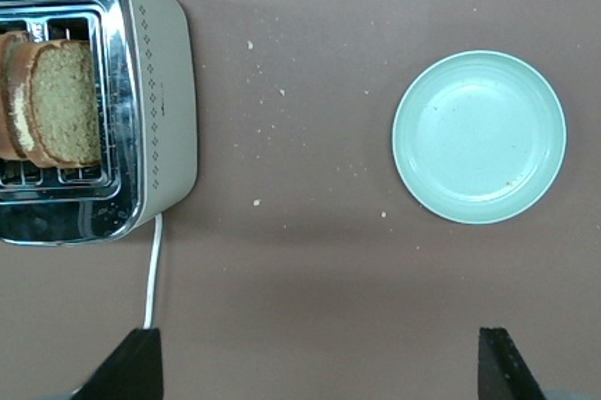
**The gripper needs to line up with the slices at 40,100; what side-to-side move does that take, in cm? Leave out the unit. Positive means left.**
23.6

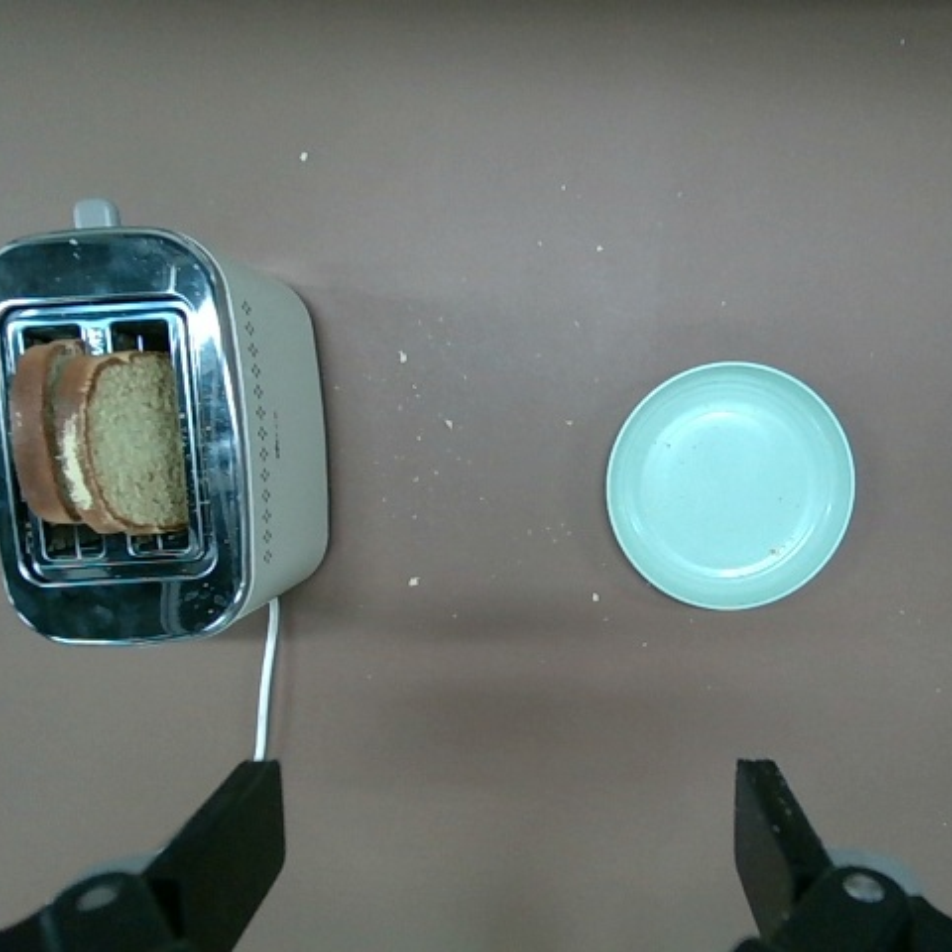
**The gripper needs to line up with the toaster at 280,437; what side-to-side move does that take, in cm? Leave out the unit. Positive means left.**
17.9

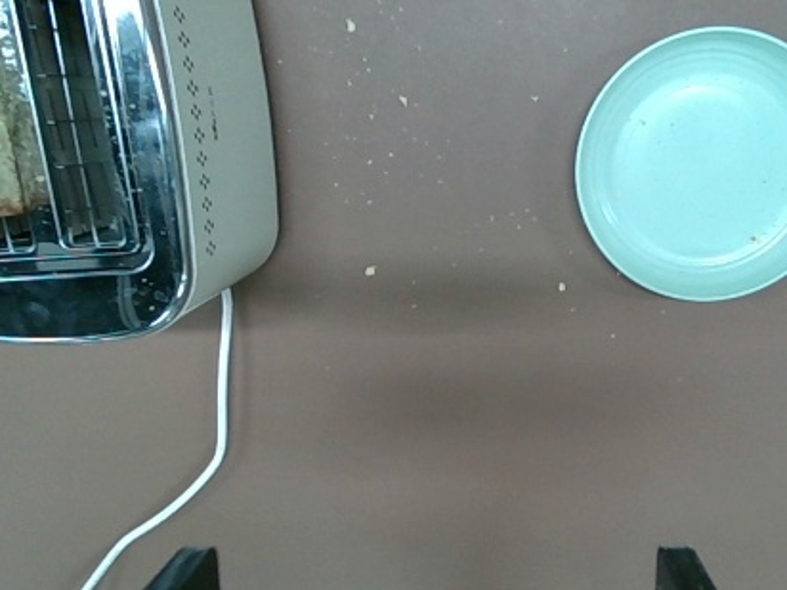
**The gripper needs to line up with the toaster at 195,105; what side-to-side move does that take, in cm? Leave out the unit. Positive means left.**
15.6

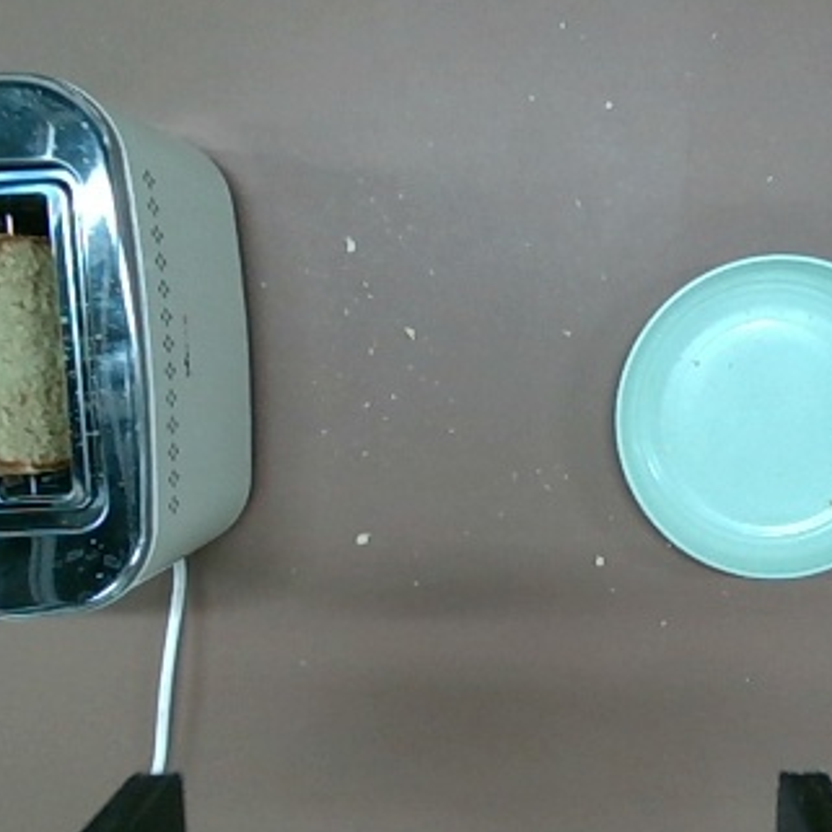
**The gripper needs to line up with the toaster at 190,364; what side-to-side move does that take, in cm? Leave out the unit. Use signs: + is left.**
17.4

